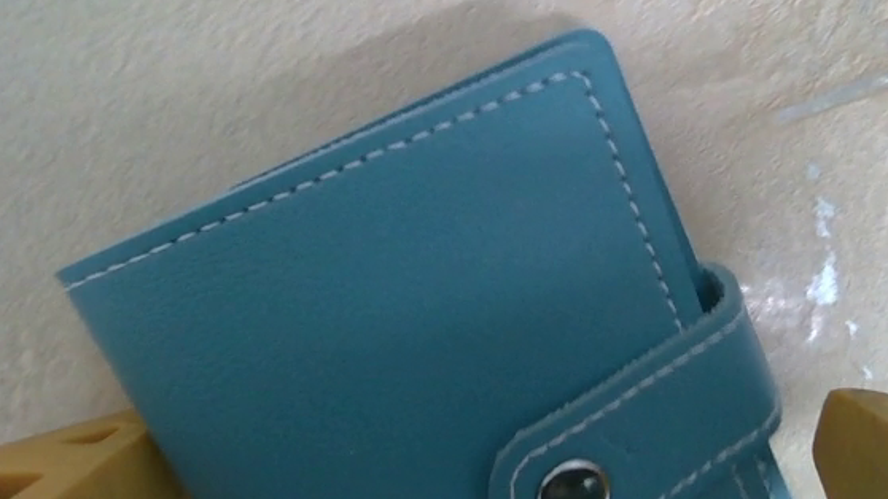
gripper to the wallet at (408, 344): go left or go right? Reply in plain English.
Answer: In the photo, the wallet at (408, 344) is found to the left of the gripper.
